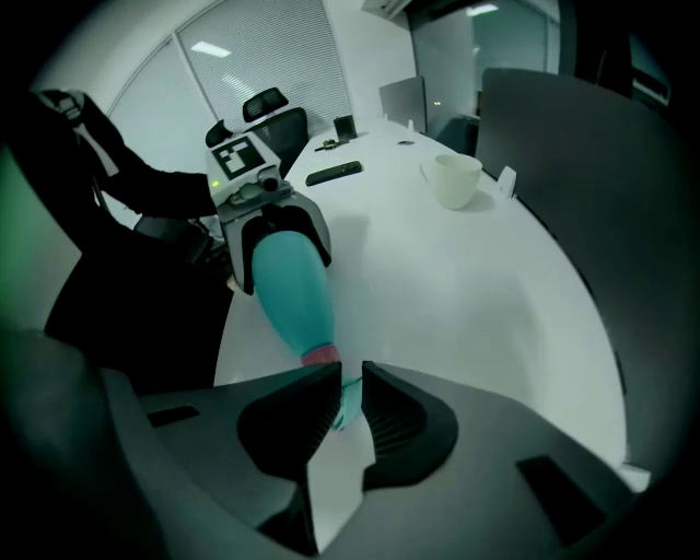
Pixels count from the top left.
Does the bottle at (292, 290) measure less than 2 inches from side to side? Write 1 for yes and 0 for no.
0

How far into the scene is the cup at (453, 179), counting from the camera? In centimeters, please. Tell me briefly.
The cup at (453, 179) sits 21.3 centimeters from the camera.

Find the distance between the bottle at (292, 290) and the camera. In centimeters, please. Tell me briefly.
The bottle at (292, 290) sits 15.5 centimeters from the camera.

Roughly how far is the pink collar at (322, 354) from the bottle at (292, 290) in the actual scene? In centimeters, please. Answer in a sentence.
The Euclidean distance from the pink collar at (322, 354) to the bottle at (292, 290) measures 6.9 centimeters.

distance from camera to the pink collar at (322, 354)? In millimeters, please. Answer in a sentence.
The estimated depth of the pink collar at (322, 354) from the camera is 150 millimeters.

